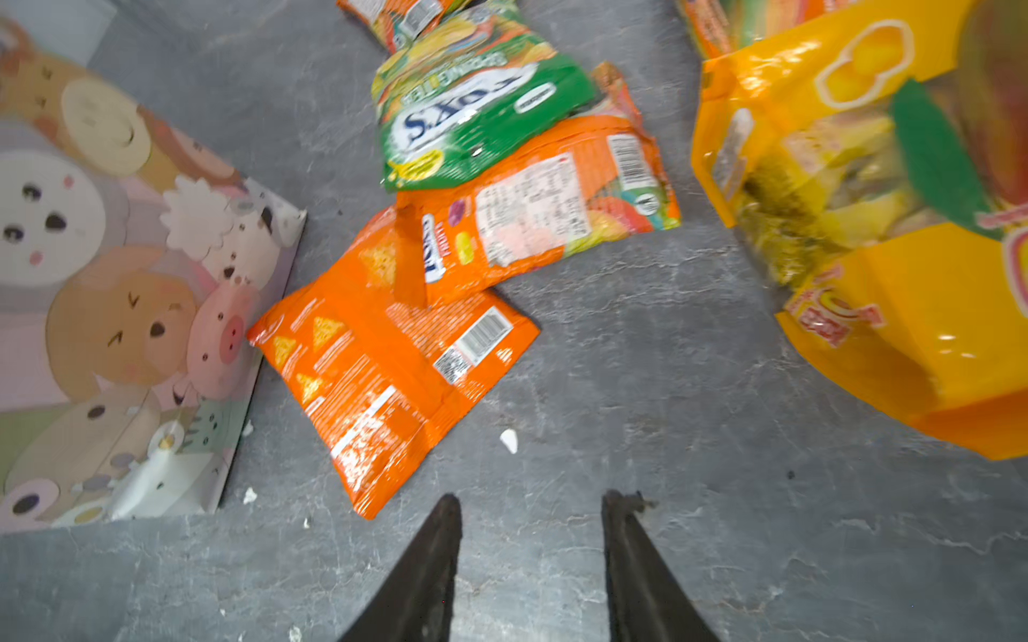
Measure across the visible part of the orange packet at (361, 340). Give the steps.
Actual span: about 12.7 cm
Opposite edges: (304, 288), (453, 425)
Span in the image = sqrt((453 - 304)^2 + (425 - 288)^2) = 202 px
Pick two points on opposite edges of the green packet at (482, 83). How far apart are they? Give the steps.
Actual span: about 12.3 cm
Opposite edges: (383, 148), (546, 42)
Span in the image = sqrt((546 - 383)^2 + (148 - 42)^2) = 194 px
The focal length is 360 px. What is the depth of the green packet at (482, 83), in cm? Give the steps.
Distance from the camera = focal length * actual span / span in the image = 360 * 12.3 / 194 = 22.8 cm
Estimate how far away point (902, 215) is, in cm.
12.3
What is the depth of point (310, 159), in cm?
31.6
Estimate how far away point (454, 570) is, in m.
0.094
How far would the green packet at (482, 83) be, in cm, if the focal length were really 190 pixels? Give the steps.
Distance from the camera = focal length * actual span / span in the image = 190 * 12.3 / 194 = 12.0 cm
